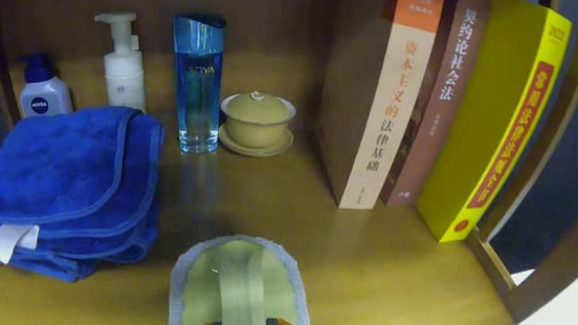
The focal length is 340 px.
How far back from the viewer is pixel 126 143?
0.28m

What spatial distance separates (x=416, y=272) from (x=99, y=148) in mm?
312

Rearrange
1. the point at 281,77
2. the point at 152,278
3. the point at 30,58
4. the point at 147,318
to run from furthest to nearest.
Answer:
the point at 281,77, the point at 30,58, the point at 152,278, the point at 147,318

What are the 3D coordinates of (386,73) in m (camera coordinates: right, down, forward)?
(0.083, -0.085, 0.269)

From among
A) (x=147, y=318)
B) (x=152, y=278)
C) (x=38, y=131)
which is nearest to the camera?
(x=147, y=318)

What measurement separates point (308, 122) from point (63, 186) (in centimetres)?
34.1

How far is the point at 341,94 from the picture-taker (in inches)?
14.59

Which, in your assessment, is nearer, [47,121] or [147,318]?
[147,318]

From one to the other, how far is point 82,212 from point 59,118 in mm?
139

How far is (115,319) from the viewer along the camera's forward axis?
0.672ft

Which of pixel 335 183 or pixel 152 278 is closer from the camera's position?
pixel 152 278

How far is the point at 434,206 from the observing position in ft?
1.13

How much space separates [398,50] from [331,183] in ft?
0.62

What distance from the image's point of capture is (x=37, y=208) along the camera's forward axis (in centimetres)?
21.6

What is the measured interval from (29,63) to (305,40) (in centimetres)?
34.2

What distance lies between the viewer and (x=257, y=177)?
1.262 feet

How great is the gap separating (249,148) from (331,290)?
0.713ft

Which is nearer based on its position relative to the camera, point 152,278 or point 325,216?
point 152,278

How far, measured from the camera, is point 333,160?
0.39 metres

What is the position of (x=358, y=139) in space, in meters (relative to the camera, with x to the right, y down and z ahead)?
(0.066, -0.025, 0.318)

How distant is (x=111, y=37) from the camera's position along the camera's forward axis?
350 mm

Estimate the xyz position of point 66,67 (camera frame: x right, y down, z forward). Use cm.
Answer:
(-27.6, -14.8, 35.5)

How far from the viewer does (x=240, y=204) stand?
1.119 feet
